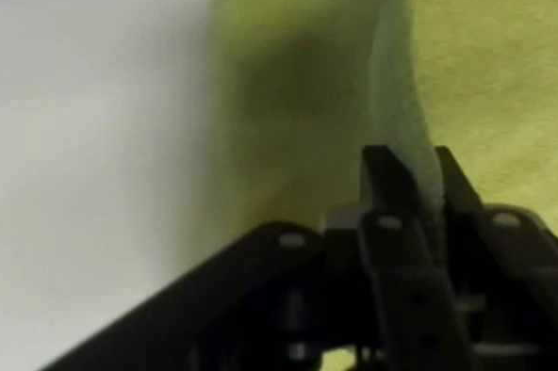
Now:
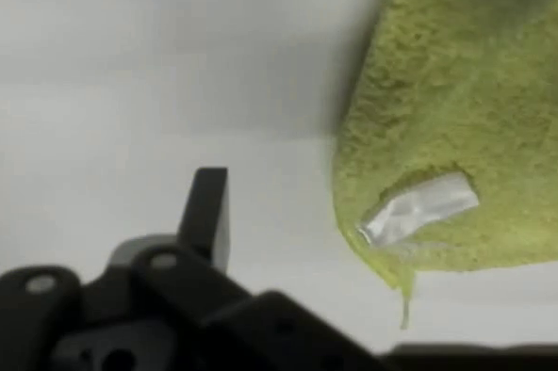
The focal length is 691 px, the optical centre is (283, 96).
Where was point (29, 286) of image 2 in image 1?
on the gripper
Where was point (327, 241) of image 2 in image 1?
out of view
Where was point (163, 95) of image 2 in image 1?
out of view
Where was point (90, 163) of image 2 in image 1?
out of view
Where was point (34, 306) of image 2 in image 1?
on the gripper
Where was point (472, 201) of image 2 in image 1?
out of view
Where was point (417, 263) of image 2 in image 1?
out of view
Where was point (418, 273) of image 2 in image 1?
out of view
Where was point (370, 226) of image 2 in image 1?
out of view
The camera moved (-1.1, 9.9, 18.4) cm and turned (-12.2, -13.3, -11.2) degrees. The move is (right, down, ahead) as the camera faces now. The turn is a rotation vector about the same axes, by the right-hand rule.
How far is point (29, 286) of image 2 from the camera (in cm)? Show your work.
Match in image 1: it moves with the camera, so can't triangulate
Depth ≈ 10.5 cm
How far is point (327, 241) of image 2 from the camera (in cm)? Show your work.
Match in image 1: out of view, so can't triangulate
Depth ≈ 24.8 cm
